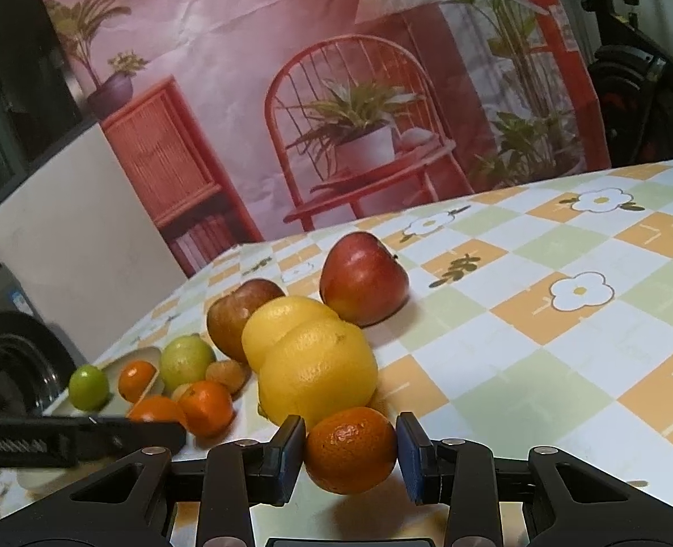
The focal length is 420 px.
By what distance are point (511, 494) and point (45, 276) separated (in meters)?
1.520

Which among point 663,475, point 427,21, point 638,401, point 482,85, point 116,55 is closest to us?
point 663,475

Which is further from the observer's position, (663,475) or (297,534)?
(297,534)

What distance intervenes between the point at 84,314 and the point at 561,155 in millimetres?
1577

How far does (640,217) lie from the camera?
0.839 ft

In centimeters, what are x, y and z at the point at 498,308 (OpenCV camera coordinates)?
(9.9, 2.0, 24.4)

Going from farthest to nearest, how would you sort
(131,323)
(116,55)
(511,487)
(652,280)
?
(131,323) > (116,55) > (652,280) > (511,487)

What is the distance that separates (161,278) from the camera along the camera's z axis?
1.273m

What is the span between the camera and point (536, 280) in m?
0.250

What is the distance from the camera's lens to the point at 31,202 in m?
1.130

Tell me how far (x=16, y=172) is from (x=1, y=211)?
0.166m

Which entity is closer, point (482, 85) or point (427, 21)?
point (427, 21)

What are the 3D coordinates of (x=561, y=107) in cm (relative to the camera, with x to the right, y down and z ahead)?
(62.0, -48.6, 100.5)

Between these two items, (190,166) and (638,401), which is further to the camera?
(190,166)

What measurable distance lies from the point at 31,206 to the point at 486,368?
57.57 inches

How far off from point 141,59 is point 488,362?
3.219 ft

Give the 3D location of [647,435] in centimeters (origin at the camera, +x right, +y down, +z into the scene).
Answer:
(11.8, 5.7, 12.0)

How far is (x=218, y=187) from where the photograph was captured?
943 mm

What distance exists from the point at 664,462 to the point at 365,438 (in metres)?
0.111

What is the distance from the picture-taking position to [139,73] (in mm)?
829

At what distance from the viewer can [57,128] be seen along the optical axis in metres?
1.196

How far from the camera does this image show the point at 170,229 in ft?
3.114

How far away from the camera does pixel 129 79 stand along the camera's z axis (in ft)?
2.719
